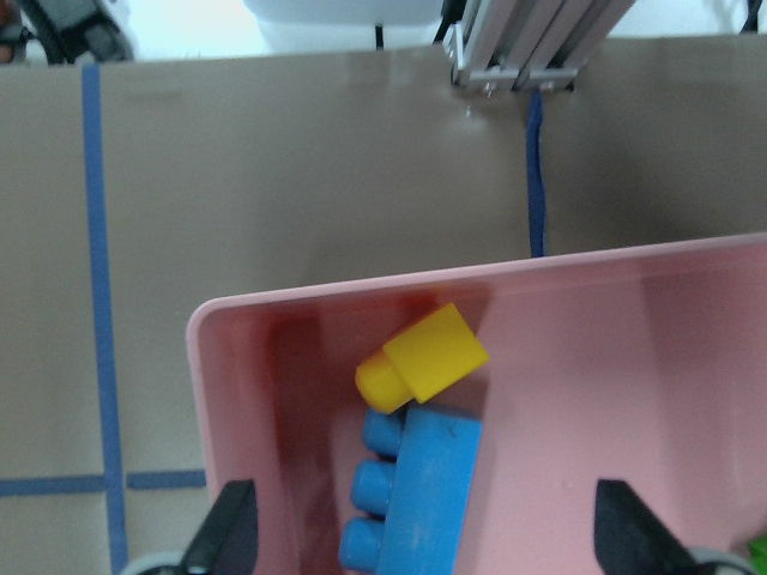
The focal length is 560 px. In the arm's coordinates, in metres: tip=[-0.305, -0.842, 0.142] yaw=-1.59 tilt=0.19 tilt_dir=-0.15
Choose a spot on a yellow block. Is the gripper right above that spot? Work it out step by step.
Yellow block: pixel (438, 350)
Spot straight below the gripper: (408, 422)
Gap right in the picture ≈ 0.012 m
Gap up in the picture ≈ 0.036 m
Picture right, in the arm's axes = (cos(yaw), sin(yaw)) = (cos(-1.59), sin(-1.59)) = (-0.019, -1.000)
Picture up, in the arm's axes = (-sin(yaw), cos(yaw)) = (1.000, -0.019)
Move = gap right · picture right + gap up · picture up = 0.012 · (-0.019, -1.000) + 0.036 · (1.000, -0.019) = (0.036, -0.013) m
Target = tip + move = (-0.305, -0.842) + (0.036, -0.013) = (-0.269, -0.855) m
Distance to move = √(0.036² + (-0.013)²) = 0.038 m
Lined up (within 0.02 m)? 0.038 ≥ 0.02, so no
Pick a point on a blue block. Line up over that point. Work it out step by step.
Blue block: pixel (420, 491)
Spot straight below the gripper: (408, 422)
Gap right in the picture ≈ 0.005 m
Gap up in the picture ≈ -0.034 m
Picture right, in the arm's axes = (cos(yaw), sin(yaw)) = (cos(-1.59), sin(-1.59)) = (-0.019, -1.000)
Picture up, in the arm's axes = (-sin(yaw), cos(yaw)) = (1.000, -0.019)
Move = gap right · picture right + gap up · picture up = 0.005 · (-0.019, -1.000) + (-0.034) · (1.000, -0.019) = (-0.034, -0.004) m
Target = tip + move = (-0.305, -0.842) + (-0.034, -0.004) = (-0.339, -0.846) m
Distance to move = √((-0.034)² + (-0.004)²) = 0.034 m
Lined up before the move (within 0.02 m)? 0.034 ≥ 0.02, so no
